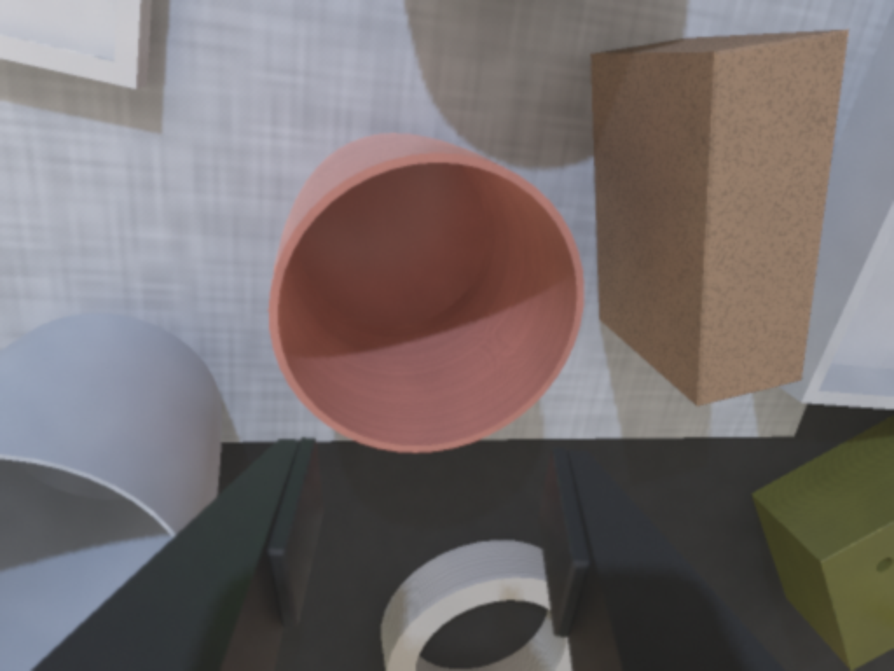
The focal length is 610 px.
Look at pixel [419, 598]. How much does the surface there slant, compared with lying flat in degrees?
90 deg
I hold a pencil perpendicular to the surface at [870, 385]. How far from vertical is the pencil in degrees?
90 deg
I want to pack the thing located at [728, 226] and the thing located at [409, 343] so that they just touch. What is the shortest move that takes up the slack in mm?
38 millimetres
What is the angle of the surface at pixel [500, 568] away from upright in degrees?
0 deg
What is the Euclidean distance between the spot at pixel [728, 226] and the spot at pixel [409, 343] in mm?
112 millimetres
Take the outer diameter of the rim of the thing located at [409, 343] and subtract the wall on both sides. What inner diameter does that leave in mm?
76 millimetres
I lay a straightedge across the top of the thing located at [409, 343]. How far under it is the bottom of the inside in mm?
75 millimetres
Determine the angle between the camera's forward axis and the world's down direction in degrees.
27 deg
